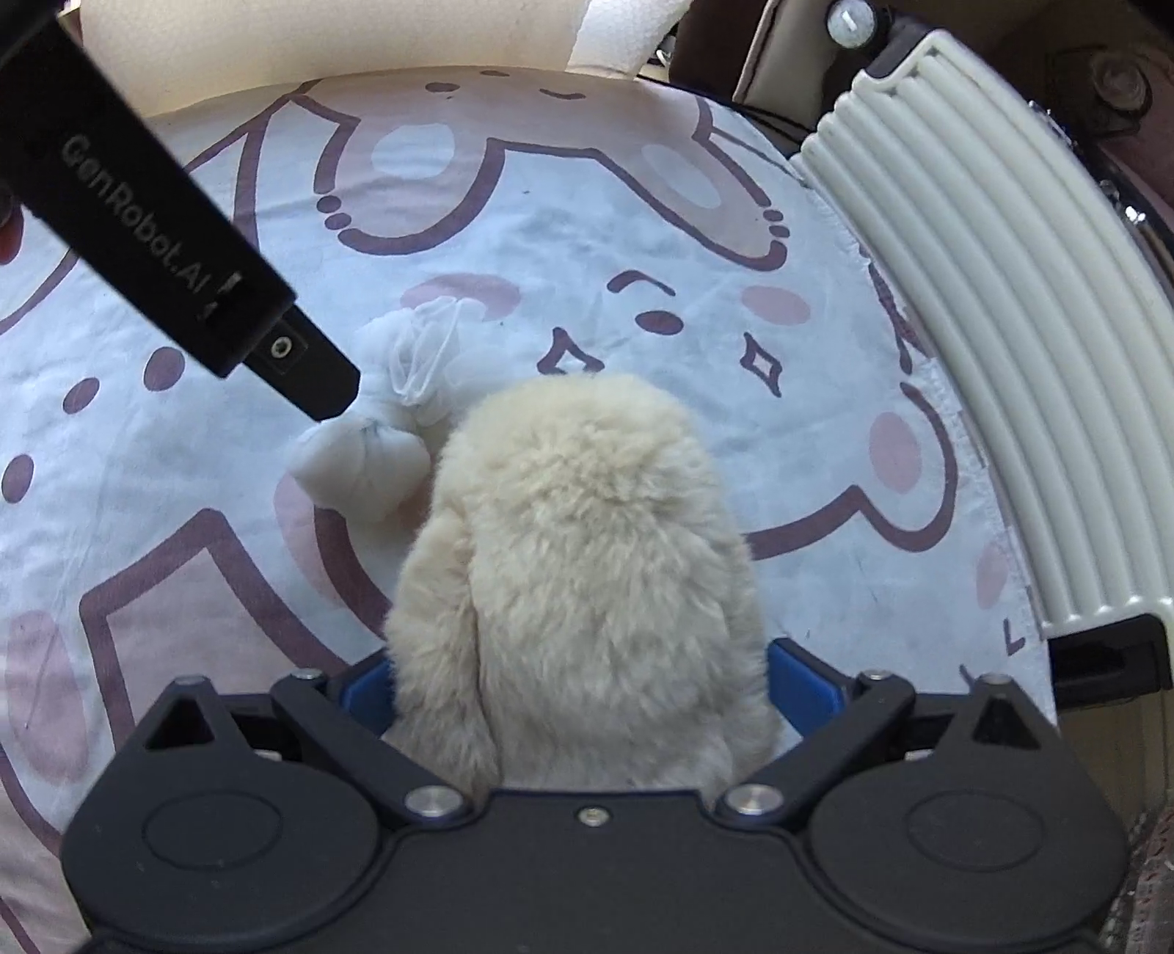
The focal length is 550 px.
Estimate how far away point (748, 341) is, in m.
0.260
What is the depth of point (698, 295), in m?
0.259
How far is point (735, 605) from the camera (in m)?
0.127
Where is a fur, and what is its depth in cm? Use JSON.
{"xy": [572, 630], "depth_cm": 11.2}
